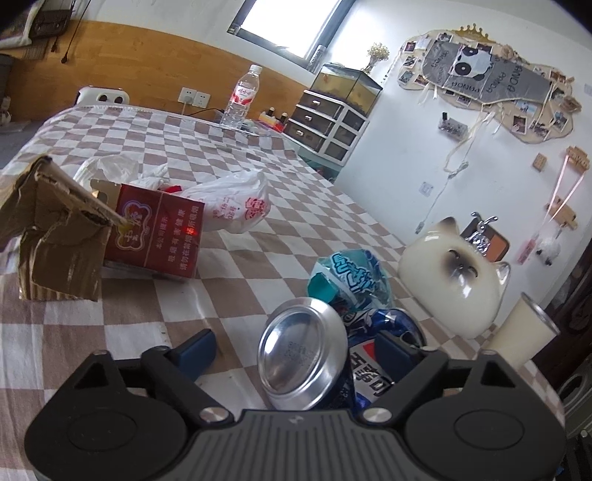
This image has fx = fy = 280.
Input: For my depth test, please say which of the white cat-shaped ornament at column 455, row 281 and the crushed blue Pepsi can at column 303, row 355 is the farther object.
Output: the white cat-shaped ornament
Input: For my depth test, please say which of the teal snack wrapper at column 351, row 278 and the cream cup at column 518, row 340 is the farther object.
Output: the cream cup
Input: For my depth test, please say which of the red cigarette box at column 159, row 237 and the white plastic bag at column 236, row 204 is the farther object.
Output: the white plastic bag
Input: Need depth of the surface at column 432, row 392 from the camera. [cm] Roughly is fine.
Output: approximately 8 cm
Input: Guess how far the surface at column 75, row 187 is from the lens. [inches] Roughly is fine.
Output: approximately 3 in
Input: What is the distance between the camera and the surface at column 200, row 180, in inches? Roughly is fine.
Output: approximately 14 in
